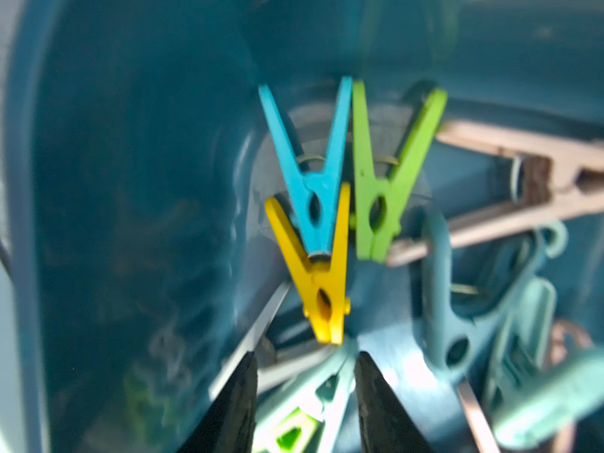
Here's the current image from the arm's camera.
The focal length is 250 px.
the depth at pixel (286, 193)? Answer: 9.7 cm
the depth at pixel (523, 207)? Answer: 7.9 cm
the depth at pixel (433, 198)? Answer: 8.9 cm
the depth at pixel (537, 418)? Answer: 7.7 cm
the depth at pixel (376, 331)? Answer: 10.3 cm
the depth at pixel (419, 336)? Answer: 10.1 cm
